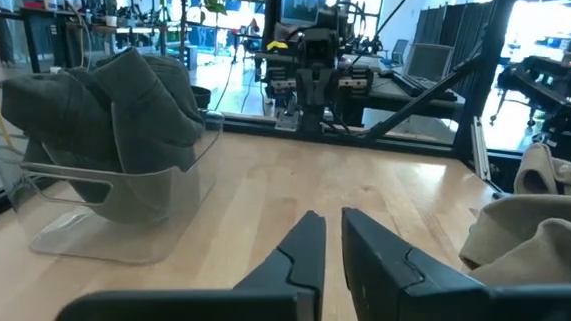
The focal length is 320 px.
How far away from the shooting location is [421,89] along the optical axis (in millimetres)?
1090

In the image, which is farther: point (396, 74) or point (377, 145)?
point (396, 74)

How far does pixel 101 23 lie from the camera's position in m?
3.584

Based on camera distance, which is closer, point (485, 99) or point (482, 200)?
point (482, 200)

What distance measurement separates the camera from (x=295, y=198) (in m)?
0.495

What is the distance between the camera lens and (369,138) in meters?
0.749

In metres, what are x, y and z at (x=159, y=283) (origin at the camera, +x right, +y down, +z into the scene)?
(-0.120, 0.118, 0.313)

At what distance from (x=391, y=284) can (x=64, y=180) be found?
352mm

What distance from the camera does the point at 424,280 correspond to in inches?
2.32

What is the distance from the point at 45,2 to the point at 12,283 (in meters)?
4.527

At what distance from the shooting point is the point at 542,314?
35 millimetres

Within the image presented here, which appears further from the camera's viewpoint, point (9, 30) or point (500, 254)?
point (9, 30)

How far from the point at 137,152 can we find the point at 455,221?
0.442 meters

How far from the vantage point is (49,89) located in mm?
313

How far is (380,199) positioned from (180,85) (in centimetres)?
34.3

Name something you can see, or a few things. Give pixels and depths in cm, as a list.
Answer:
- tan hat (547, 226): 15.6 cm
- dark grey hat (117, 96): 32.9 cm

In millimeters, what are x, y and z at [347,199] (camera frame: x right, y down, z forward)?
(98, 62, 507)

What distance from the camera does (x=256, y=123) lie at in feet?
2.579
